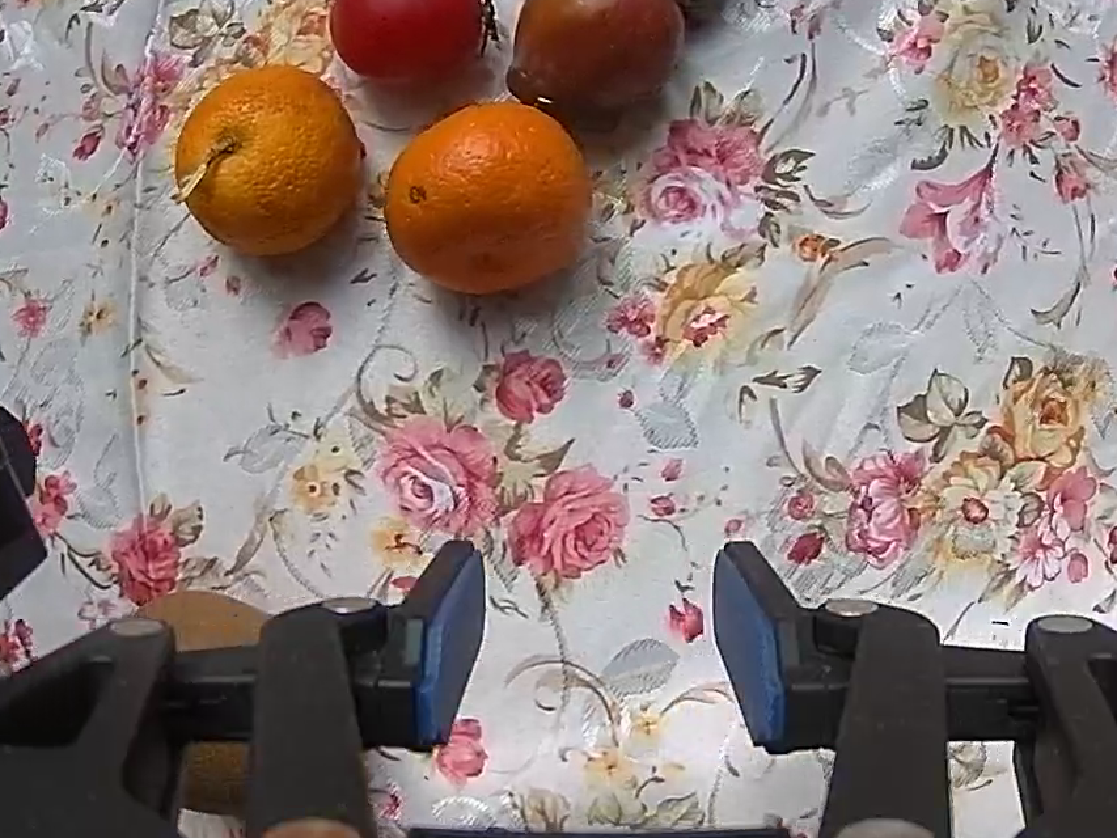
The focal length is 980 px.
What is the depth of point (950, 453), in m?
0.216
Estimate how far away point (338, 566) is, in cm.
21.8
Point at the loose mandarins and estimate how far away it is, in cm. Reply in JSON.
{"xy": [271, 159], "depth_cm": 19.2}
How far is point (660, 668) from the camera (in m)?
0.216
